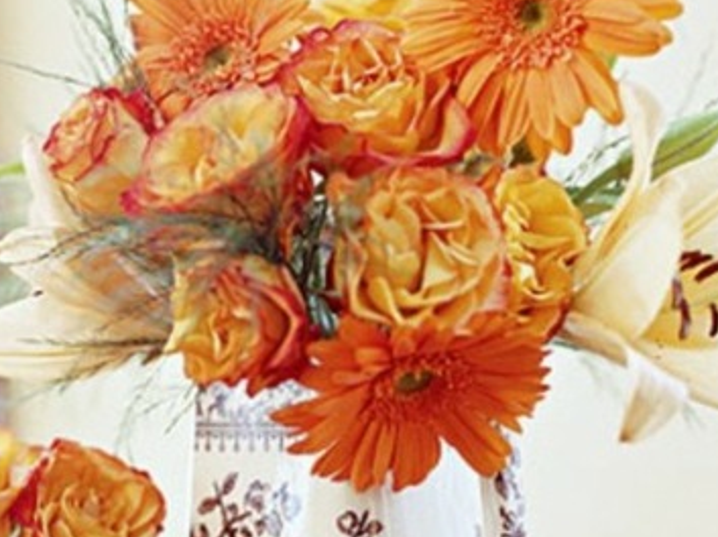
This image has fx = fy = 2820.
please estimate depth for the orange gerbera daisy seen at (537, 13)
Measure in centimetres. Reply in plain English.
Answer: Looking through the camera, the orange gerbera daisy seen at (537, 13) is about 112.1 cm away.
Need depth of the white lily seen at (57, 302) from the camera. Measure in centimetres. Reply in plain English.
Answer: In camera coordinates, the white lily seen at (57, 302) has a depth of 120.5 cm.
Less than 300 cm from the camera: is that where the flower bouquet seen at (11, 503) is?
Answer: Yes.
What's the 3D distance the white lily seen at (57, 302) to the orange gerbera daisy seen at (537, 13)? Measure in centimetres. Reply in plain English.
Answer: The direct distance between the white lily seen at (57, 302) and the orange gerbera daisy seen at (537, 13) works out to 24.2 cm.
